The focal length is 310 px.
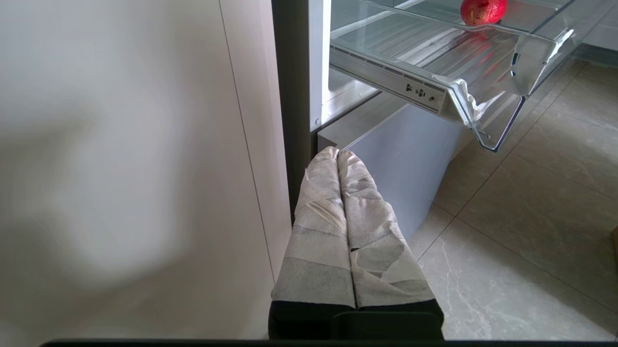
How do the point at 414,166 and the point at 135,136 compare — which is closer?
the point at 135,136

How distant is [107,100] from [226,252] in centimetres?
33.3

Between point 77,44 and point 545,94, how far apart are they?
2.349m

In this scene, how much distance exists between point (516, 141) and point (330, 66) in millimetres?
1568

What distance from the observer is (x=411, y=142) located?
67.8 centimetres

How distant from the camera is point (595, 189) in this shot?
1.417 m

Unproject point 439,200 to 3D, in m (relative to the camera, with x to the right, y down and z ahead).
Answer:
(0.608, 0.110, 1.398)

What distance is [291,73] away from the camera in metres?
0.449

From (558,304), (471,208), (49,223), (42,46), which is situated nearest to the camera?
(42,46)

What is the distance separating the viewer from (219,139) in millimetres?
407

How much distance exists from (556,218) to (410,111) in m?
1.188

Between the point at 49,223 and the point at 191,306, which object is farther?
the point at 191,306

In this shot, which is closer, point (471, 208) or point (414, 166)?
point (414, 166)

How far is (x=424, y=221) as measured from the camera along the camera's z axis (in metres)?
1.326

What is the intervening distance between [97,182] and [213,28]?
7.75 inches

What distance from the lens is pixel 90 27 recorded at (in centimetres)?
25.4

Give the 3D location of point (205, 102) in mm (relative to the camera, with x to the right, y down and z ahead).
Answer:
(-112, -84, 364)

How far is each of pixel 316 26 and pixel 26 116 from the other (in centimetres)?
31.4

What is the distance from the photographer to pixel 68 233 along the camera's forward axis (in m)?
0.331

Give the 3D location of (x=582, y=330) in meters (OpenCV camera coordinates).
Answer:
(0.927, 0.512, 1.033)

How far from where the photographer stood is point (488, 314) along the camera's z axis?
3.530 feet

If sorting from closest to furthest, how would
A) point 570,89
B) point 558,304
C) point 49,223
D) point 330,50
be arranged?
point 49,223, point 330,50, point 558,304, point 570,89

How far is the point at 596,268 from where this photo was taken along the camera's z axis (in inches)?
46.28
